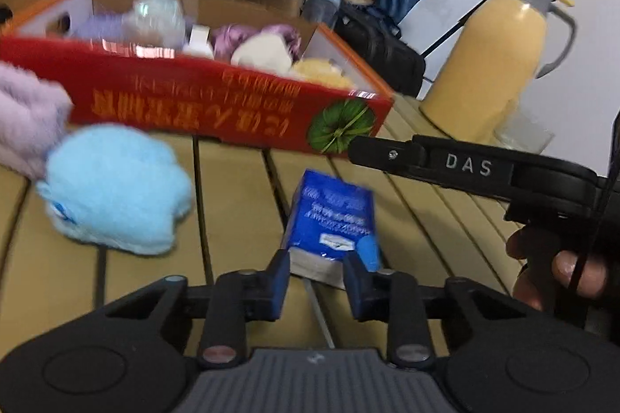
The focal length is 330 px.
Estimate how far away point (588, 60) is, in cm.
120.6
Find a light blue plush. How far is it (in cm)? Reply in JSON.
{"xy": [115, 186], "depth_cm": 13.9}
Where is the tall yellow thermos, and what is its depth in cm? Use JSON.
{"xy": [492, 58], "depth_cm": 40.8}
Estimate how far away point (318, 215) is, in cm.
19.2
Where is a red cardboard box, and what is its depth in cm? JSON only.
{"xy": [195, 102], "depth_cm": 21.9}
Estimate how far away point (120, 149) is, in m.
0.152
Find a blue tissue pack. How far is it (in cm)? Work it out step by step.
Position in the image: (330, 218)
Opposite edges: (289, 219), (379, 243)
Apparent size = √((379 − 289)² + (243 − 219)²) = 93 px
True size ≈ 5.4 cm
Distance = focal length × true size ÷ apparent size = 330 × 5.4 ÷ 93 = 19.2 cm
